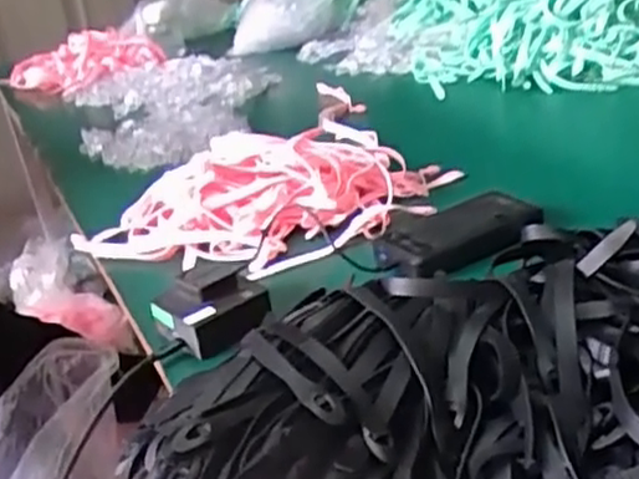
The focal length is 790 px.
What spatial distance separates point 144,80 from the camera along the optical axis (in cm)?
158.5

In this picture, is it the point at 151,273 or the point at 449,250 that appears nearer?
the point at 449,250

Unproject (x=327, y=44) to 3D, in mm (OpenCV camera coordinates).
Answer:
(17, -410, 1696)

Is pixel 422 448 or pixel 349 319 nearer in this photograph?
pixel 422 448

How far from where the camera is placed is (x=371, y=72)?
1452 millimetres

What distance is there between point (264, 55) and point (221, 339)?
1.206 m

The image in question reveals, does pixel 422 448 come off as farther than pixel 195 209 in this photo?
No

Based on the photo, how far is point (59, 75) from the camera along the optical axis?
5.833ft

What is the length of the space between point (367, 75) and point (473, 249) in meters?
0.776

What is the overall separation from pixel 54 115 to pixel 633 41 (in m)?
1.127

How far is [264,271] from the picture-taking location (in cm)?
77.3

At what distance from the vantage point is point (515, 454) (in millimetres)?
445

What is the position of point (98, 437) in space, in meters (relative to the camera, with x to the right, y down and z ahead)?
(-0.398, 0.357, 1.421)

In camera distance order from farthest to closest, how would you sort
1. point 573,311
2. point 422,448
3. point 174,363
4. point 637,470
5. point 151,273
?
point 151,273 → point 174,363 → point 573,311 → point 422,448 → point 637,470

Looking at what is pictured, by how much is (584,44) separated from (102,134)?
29.82 inches

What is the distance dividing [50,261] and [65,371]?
1.124 meters

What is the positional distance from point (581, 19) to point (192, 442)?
97.7 cm

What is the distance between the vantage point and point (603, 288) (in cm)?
54.8

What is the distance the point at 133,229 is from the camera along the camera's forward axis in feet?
2.903

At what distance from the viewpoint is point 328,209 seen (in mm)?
826

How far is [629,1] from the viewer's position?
3.874 feet

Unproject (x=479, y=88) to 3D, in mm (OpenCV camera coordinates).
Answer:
(255, -239, 1278)

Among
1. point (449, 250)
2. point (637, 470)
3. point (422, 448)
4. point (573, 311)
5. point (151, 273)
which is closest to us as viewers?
point (637, 470)
